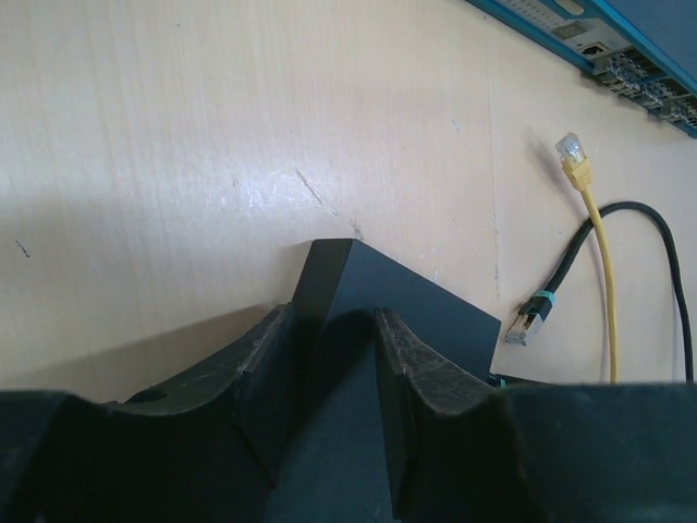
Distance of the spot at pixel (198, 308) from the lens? 13.7 cm.
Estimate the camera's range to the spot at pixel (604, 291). 33.5 cm.
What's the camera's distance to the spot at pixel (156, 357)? 12.9 cm.
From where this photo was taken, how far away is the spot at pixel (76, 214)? 11.5 cm.
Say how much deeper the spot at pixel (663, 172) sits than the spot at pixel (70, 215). 29.8 cm.
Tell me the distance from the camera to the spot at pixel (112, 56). 11.9 cm.
